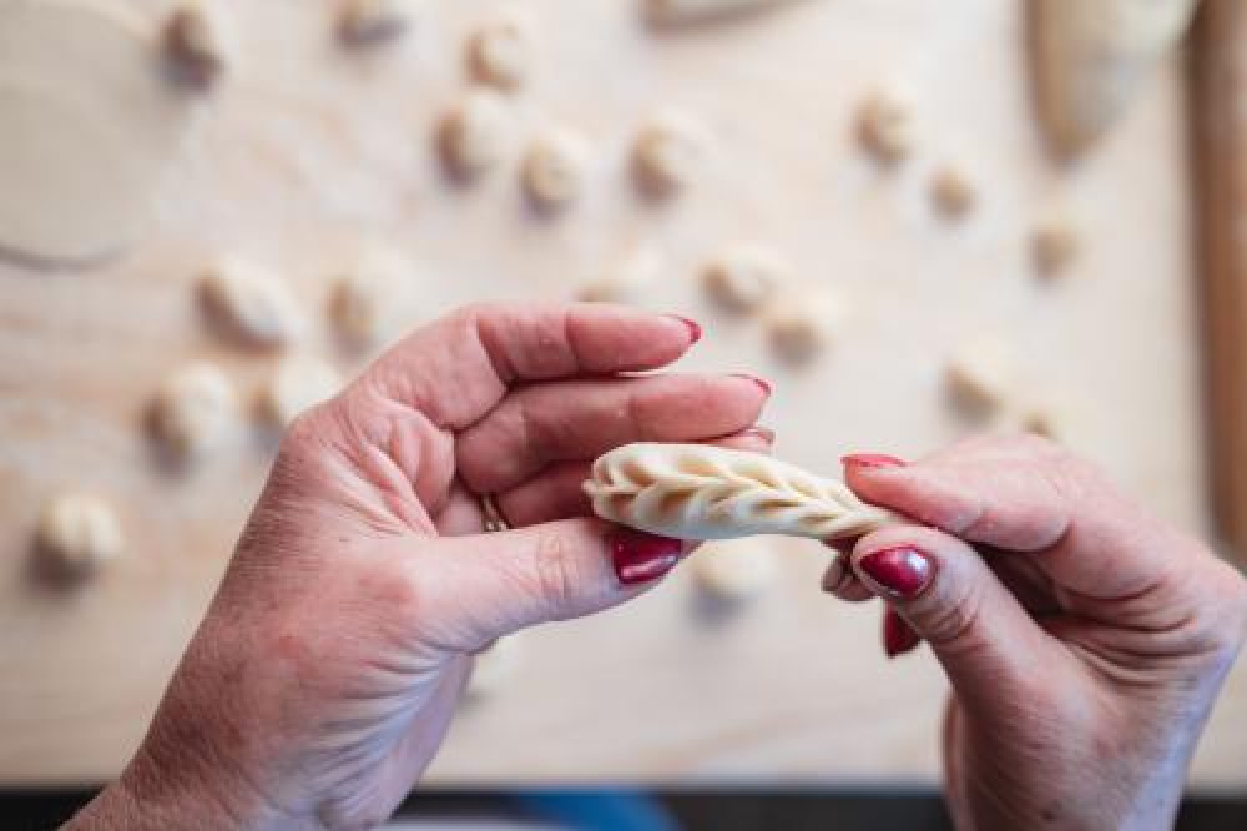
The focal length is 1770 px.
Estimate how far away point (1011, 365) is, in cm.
60.4
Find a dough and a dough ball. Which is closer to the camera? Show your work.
Dough: at (722, 495), depth ≈ 39.9 cm
Dough ball: at (248, 303), depth ≈ 56.2 cm
Compare the depths: 39.9 < 56.2
Closer: dough
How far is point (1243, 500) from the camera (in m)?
0.597
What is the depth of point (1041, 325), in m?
0.612
